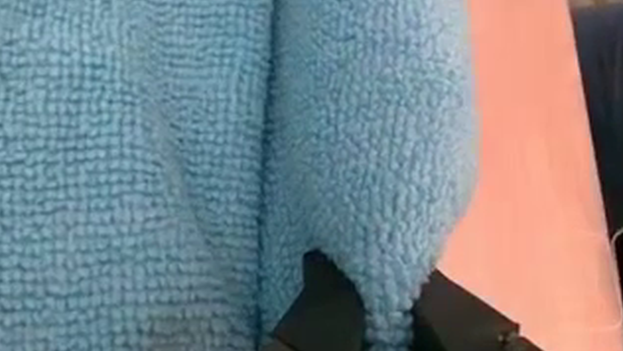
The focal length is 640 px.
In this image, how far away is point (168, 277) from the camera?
0.103m

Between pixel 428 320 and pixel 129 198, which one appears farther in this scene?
pixel 129 198

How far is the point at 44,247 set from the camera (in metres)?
0.093

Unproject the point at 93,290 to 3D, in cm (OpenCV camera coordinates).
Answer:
(-3.3, 1.7, 9.6)

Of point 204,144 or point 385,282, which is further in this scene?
point 204,144

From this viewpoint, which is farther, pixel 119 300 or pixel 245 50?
pixel 245 50

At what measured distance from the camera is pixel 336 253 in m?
0.098

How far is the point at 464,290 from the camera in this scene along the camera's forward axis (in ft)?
0.288

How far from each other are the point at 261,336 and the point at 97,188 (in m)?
0.038

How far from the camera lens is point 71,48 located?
0.337ft

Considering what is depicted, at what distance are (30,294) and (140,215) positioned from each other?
2.1cm

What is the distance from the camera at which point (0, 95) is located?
0.094m

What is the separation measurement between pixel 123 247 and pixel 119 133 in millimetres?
19

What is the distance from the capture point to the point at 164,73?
117 mm

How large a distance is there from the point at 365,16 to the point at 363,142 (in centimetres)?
2.6

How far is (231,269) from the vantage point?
11.3 cm

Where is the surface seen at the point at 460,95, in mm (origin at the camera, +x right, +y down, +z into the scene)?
(26, -14, 114)

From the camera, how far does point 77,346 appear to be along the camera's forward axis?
92 mm

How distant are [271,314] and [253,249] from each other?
0.041ft

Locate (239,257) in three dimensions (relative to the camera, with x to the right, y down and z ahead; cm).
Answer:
(-1.3, 1.5, 11.4)

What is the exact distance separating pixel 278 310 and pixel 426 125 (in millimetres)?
40
